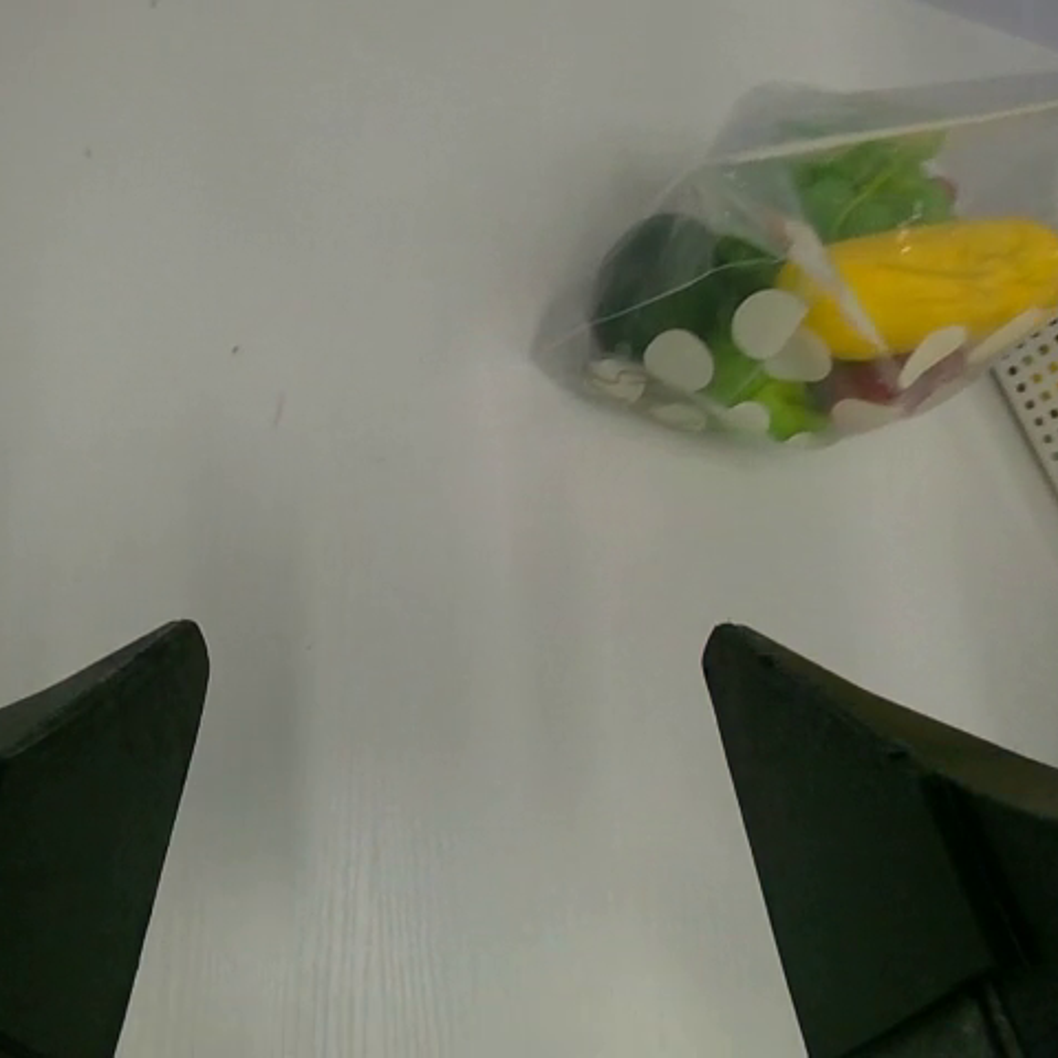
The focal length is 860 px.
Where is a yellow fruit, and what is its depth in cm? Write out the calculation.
Location: (970, 274)
Edge pixels: (917, 228), (936, 330)
Size in the image = √((936 − 917)² + (330 − 228)²) = 104 px
Physical size ≈ 4.0 cm
Distance from the camera = focal length × physical size ÷ size in the image = 860 × 4.0 ÷ 104 = 33.1 cm
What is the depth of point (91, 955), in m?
0.104
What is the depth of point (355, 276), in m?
0.388
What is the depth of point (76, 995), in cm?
10.0
